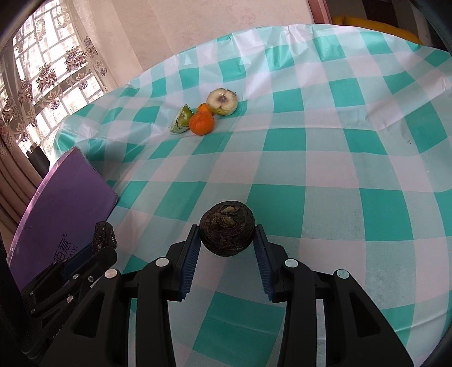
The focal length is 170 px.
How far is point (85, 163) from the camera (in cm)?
19.6
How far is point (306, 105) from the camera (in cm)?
25.5
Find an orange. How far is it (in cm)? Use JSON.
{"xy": [201, 122], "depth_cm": 27.9}
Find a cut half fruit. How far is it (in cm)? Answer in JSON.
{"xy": [222, 101], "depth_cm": 31.8}
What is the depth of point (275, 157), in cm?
20.2
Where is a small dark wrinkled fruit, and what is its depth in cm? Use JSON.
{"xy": [226, 226], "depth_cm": 11.2}
